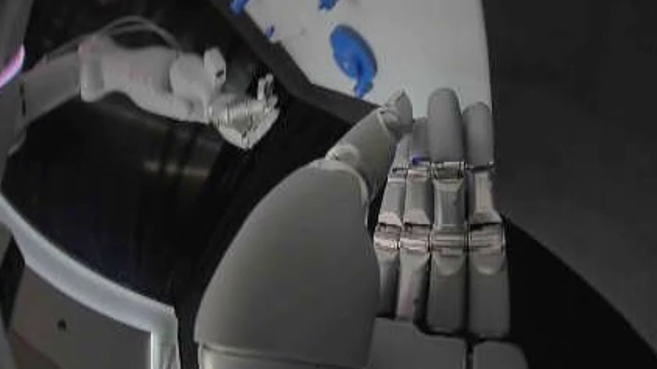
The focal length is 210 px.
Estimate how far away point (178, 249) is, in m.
1.267
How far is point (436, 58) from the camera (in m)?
0.141
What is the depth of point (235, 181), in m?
1.376
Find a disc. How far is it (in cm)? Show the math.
Position in the image: (351, 56)
Edge pixels: (335, 28), (371, 84)
Size in pixels = sqrt((371 - 335)^2 + (84 - 28)^2) = 67 px
True size ≈ 6.1 cm
Depth = focal length * true size / size in pixels = 210 * 6.1 / 67 = 19.1 cm
